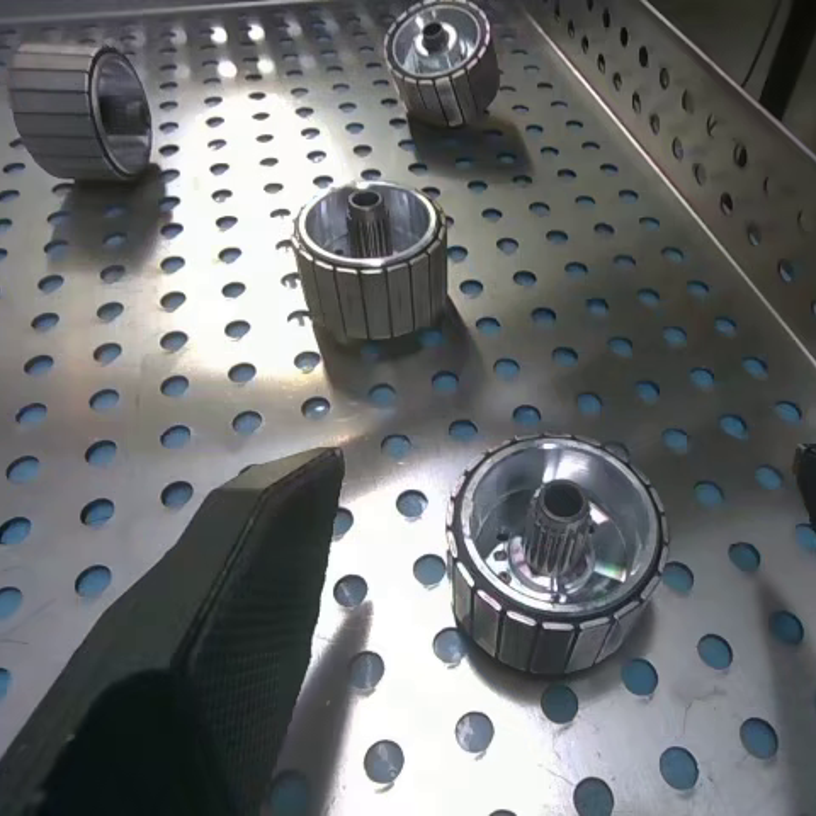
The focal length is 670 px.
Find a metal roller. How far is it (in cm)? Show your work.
Location: (79, 102)
Opposite edges: (77, 179), (82, 47)
Apparent size = √((82 − 77)² + (179 − 47)²) = 132 px
Real size ≈ 3.5 cm
Distance = focal length × real size / apparent size = 670 × 3.5 / 132 = 17.8 cm
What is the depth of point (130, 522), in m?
0.13
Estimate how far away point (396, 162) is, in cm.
21.2
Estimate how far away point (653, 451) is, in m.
0.15
